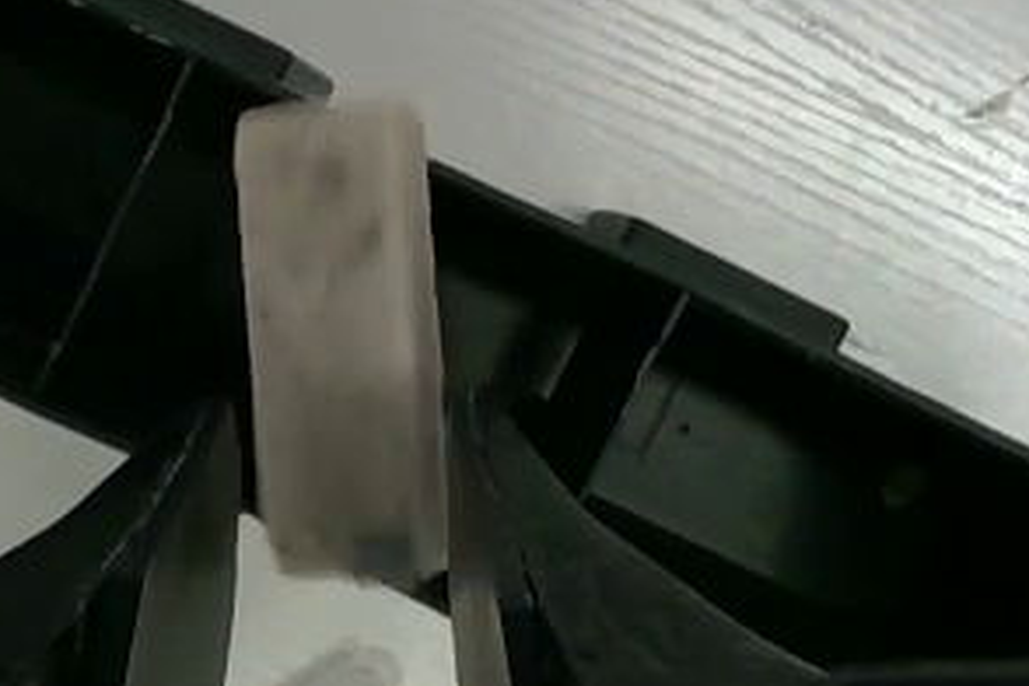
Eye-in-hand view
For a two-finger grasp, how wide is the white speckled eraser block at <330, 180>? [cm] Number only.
2.1
